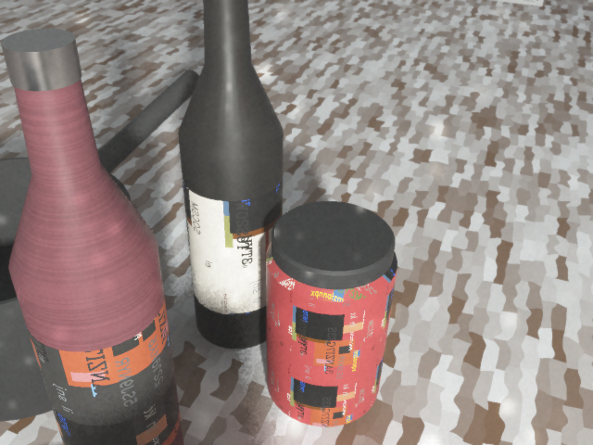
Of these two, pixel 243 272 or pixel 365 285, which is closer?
pixel 365 285

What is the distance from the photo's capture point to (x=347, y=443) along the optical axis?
45.4 cm

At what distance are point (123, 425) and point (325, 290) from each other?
14.3 centimetres

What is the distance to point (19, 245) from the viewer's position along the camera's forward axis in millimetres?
306

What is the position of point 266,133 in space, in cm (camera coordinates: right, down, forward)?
(-2.1, -6.2, 42.8)

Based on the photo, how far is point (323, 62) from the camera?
3.528ft

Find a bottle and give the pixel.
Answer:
[86, 265]

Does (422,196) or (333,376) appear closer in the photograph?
(333,376)

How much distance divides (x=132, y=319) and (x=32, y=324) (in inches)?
1.98

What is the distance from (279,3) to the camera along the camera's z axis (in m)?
1.359

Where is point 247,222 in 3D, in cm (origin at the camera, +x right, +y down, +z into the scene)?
(-3.6, 0.0, 45.4)

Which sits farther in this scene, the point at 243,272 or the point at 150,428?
the point at 243,272

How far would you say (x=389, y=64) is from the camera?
3.528 ft

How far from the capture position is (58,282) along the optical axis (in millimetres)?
299

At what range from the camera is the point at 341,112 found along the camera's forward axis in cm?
91.3

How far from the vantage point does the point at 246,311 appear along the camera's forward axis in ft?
1.651

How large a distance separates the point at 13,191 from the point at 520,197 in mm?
549

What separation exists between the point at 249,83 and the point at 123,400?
0.215 metres
